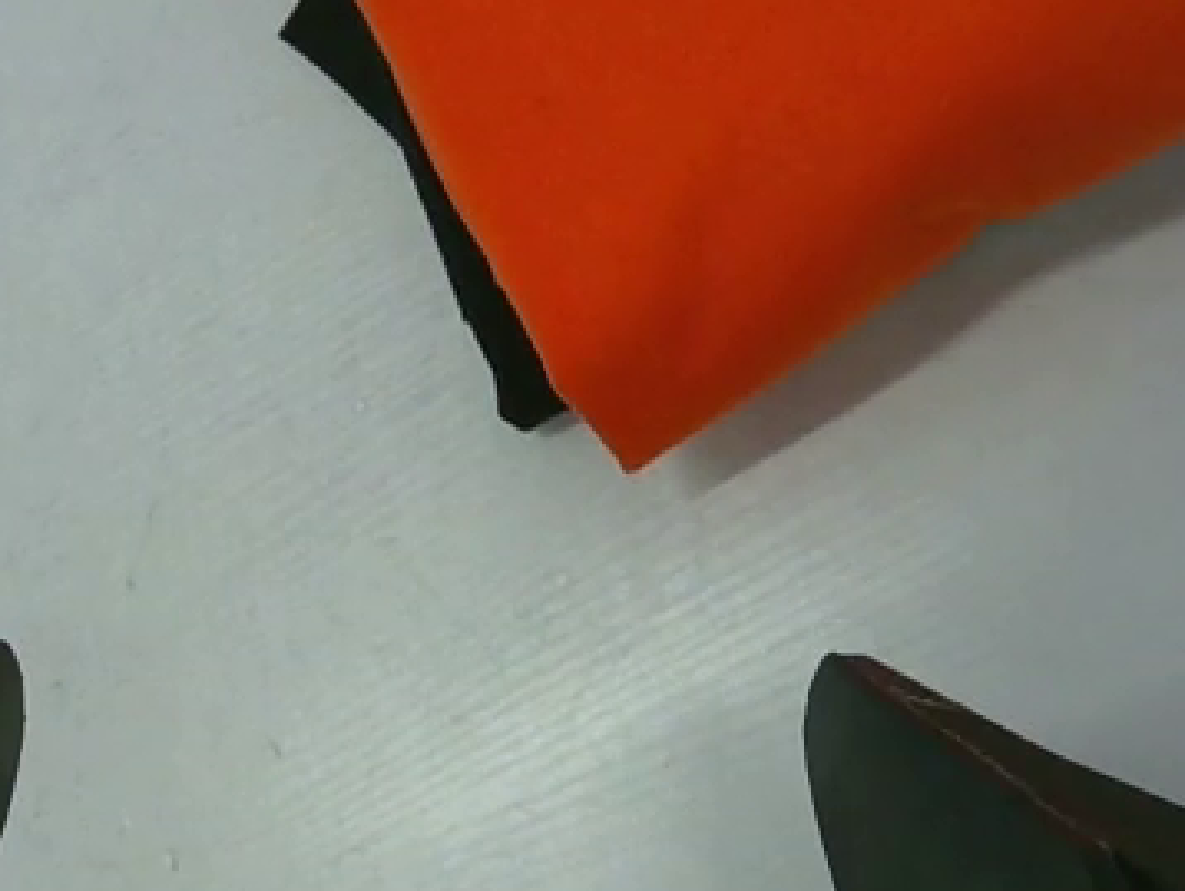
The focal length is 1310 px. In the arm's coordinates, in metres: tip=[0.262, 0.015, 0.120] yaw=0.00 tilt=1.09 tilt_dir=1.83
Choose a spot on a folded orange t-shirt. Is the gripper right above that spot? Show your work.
Folded orange t-shirt: at (875, 21)
Spot straight below the gripper: (689, 699)
Gap right in the picture ~ 0.047 m
Gap up in the picture ~ 0.108 m
Picture right, in the arm's axes = (cos(yaw), sin(yaw)) = (cos(0.00), sin(0.00)) = (1.000, 0.000)
Picture up, in the arm's axes = (-sin(yaw), cos(yaw)) = (0.000, 1.000)
Move = gap right * picture right + gap up * picture up = 0.047 * (1.000, 0.000) + 0.108 * (0.000, 1.000) = (0.047, 0.108) m
Goal = tip + move = (0.262, 0.015) + (0.047, 0.108) = (0.309, 0.123) m
Distance to move = sqrt(0.047**2 + 0.108**2) = 0.118 m
Lined up (within 0.02 m)? 0.118 >= 0.02, so no
